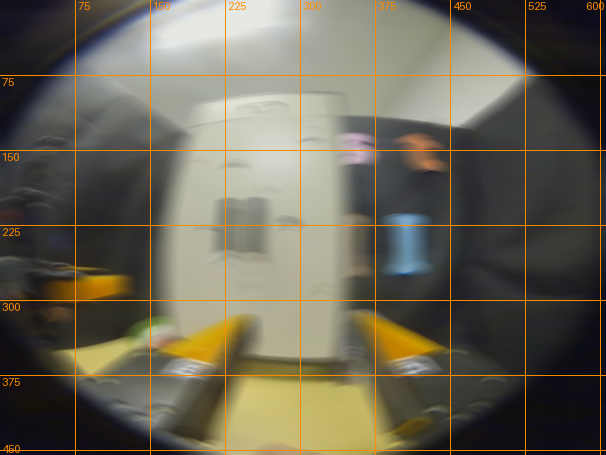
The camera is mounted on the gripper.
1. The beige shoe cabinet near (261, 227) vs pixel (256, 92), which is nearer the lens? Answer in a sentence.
It's the beige shoe cabinet near (261, 227).
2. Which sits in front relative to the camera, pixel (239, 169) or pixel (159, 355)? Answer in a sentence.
Pixel (159, 355) is closer.
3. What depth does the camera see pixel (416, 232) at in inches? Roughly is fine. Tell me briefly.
33 inches.
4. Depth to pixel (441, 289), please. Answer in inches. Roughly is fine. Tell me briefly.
Roughly 31 inches from the viewpoint.
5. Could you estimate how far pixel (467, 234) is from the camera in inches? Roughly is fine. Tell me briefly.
31 inches, roughly.
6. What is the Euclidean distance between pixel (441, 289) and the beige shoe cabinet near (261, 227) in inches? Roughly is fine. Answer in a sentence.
I get 36 inches.
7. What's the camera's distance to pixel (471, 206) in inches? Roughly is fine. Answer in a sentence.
It's 31 inches away.
